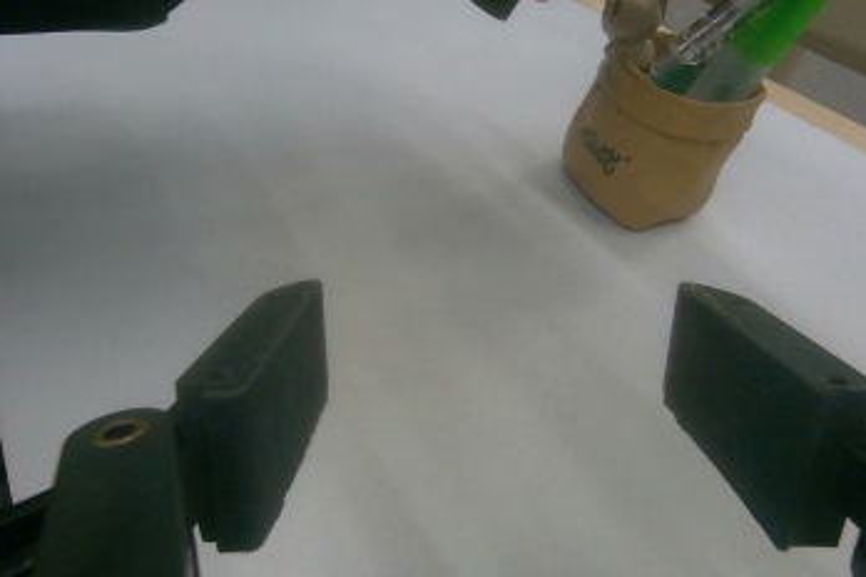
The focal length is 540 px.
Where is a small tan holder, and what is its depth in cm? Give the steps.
Location: (650, 140)
Opposite edges: (585, 99), (717, 169)
Apparent size = √((717 - 585)² + (169 - 99)²) = 149 px
Physical size ≈ 7.4 cm
Depth = focal length × physical size / apparent size = 540 × 7.4 / 149 = 26.8 cm
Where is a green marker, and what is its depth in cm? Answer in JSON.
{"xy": [742, 60], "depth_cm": 22.8}
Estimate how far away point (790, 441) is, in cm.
7.2
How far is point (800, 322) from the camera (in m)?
0.256
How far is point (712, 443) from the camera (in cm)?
8.8
